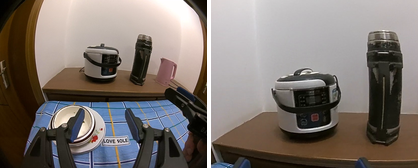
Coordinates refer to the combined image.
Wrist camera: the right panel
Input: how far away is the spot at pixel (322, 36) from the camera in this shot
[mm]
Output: 729 millimeters
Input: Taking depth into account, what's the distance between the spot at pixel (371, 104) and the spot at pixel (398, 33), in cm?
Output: 43.9 centimeters
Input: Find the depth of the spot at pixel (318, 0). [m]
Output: 0.709 meters
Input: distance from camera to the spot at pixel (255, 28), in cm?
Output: 80.0 centimeters
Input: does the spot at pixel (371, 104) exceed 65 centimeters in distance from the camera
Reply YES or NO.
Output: NO
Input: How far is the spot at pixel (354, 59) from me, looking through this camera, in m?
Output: 0.709 meters
